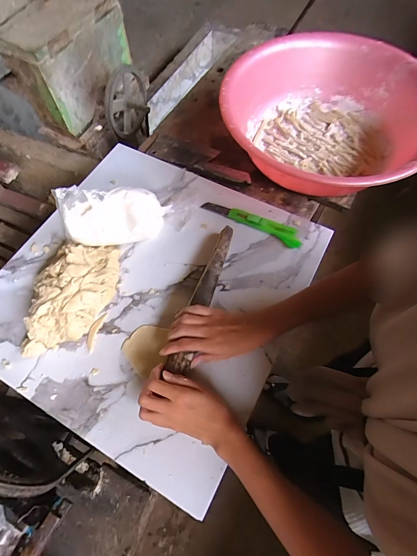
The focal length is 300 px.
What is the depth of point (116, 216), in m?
0.479
